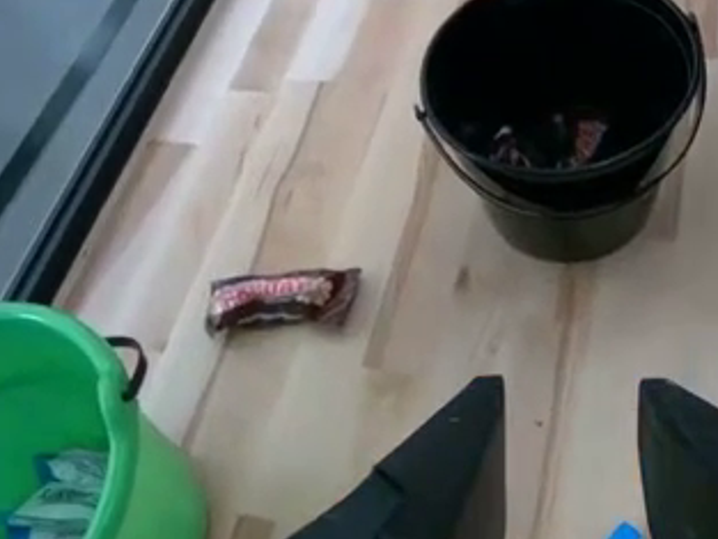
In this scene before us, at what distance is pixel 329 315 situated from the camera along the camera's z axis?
469 mm

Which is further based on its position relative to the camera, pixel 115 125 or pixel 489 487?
pixel 115 125

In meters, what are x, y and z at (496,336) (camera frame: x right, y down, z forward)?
(0.083, 0.040, 0.438)

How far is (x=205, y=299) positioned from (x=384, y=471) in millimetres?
450

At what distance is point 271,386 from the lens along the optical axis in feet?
1.534

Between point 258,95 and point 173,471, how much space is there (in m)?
0.311

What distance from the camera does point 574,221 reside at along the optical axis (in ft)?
1.268

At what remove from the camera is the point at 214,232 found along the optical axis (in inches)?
21.26

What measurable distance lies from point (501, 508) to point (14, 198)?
6.473 feet

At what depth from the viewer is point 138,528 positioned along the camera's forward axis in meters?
0.341

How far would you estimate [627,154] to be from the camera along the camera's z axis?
13.27 inches

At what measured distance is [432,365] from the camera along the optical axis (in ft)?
1.446

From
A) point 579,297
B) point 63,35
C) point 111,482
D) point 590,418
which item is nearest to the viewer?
point 111,482

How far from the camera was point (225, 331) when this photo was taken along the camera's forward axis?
1.628 ft

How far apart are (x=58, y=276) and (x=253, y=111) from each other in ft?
0.587

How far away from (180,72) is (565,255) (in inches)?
14.25

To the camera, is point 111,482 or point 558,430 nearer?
point 111,482

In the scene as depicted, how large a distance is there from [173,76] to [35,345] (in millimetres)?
314

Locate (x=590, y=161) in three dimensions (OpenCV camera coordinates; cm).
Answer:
(14.7, -6.9, 45.6)

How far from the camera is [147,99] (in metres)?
0.616

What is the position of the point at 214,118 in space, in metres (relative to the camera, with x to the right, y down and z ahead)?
(-0.105, -0.115, 0.596)

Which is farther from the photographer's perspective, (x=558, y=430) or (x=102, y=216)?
(x=102, y=216)

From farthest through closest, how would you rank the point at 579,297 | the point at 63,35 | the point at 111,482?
the point at 63,35, the point at 579,297, the point at 111,482
